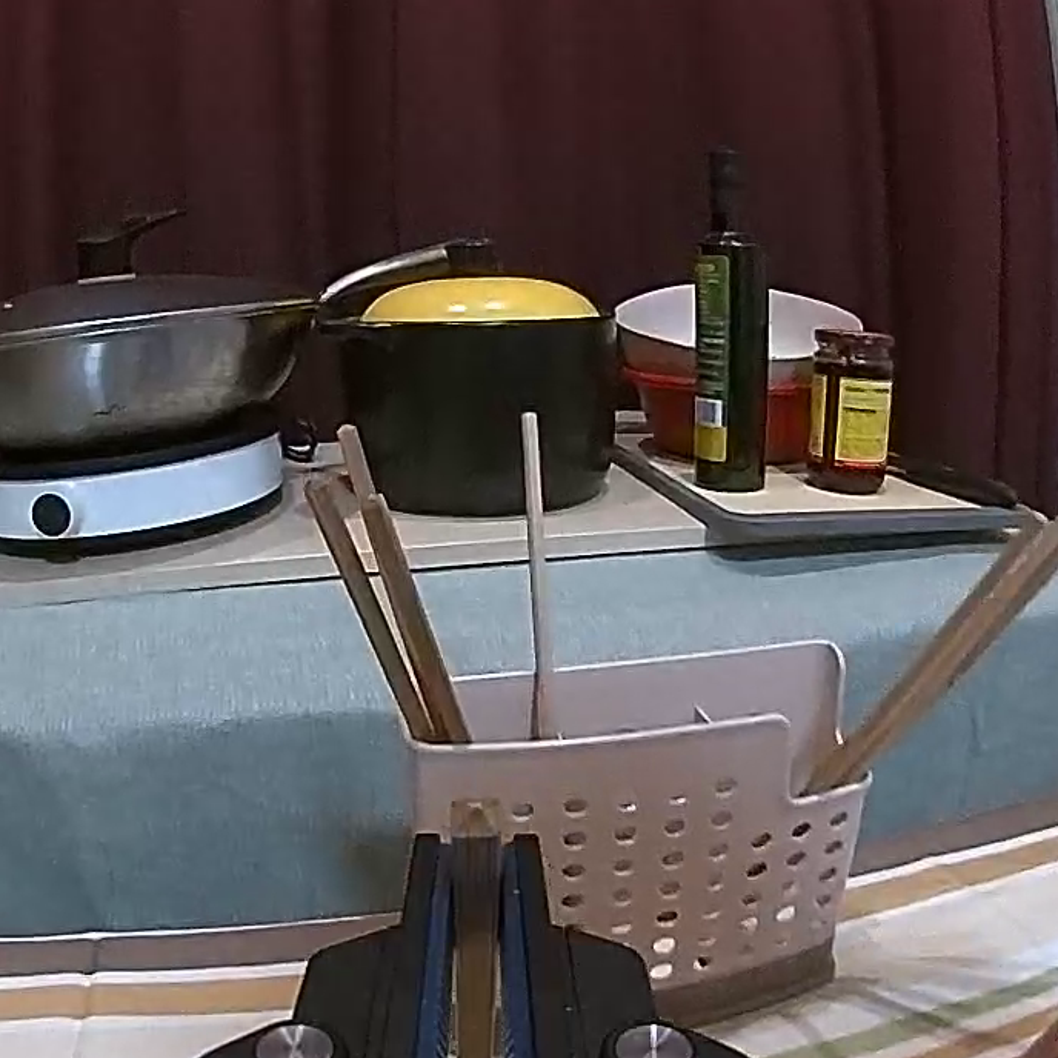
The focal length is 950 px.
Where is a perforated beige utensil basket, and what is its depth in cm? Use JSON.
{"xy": [686, 849], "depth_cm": 34.3}
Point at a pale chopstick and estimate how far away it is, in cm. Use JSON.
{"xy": [319, 488], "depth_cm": 26.7}
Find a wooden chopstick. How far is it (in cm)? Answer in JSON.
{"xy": [1028, 558], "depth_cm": 30.3}
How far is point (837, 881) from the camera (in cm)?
37.5
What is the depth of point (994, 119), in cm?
83.0
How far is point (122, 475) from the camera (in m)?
0.59
